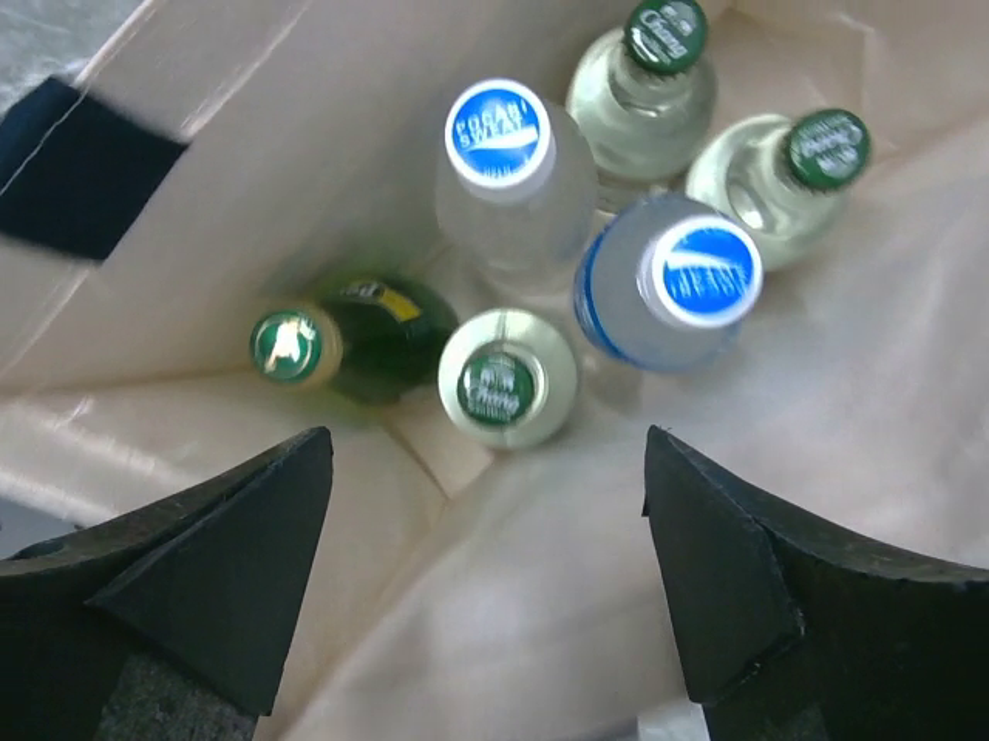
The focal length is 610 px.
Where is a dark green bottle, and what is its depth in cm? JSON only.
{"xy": [368, 340], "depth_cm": 25.1}
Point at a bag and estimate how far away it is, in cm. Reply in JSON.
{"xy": [135, 362], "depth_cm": 19.2}
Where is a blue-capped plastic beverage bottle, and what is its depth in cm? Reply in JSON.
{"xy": [668, 284], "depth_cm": 16.5}
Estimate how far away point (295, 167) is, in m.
0.18
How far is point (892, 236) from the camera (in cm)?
23.4
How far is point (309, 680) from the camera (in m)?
0.17
